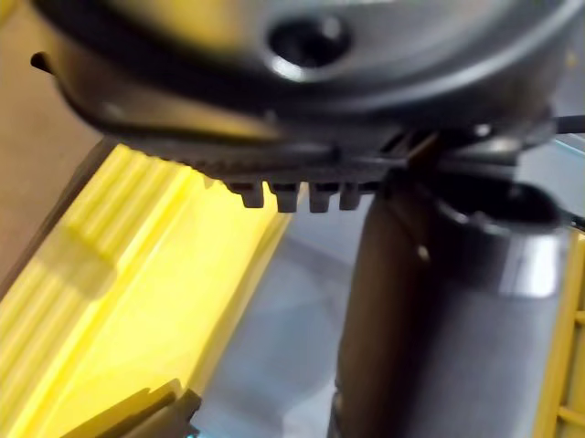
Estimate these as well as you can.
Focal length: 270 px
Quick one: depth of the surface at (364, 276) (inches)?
2.4 inches
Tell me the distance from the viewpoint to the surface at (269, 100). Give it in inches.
1.7 inches
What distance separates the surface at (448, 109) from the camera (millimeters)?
45 millimeters
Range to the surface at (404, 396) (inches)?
1.9 inches
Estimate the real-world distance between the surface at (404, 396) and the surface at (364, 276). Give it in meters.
0.023 meters
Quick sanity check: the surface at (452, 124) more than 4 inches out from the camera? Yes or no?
no
